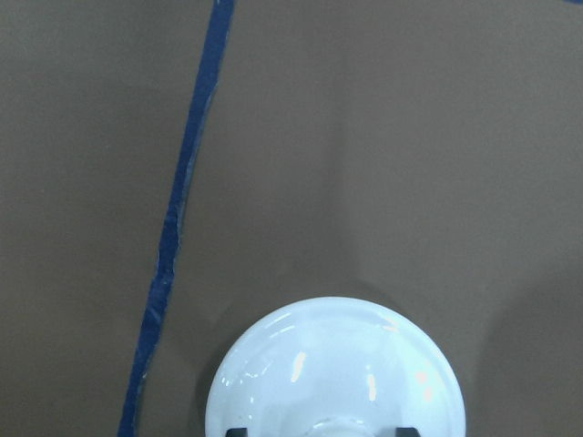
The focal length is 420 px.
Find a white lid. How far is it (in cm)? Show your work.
Location: (337, 365)
Edge pixels: (219, 366), (450, 366)
Span in the image = 450 − 219 = 231 px
Actual span ≈ 9.6 cm
Depth = focal length × actual span / span in the image = 420 × 9.6 / 231 = 17.5 cm
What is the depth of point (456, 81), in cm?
18.4
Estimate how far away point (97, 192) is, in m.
0.190
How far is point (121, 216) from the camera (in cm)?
18.9
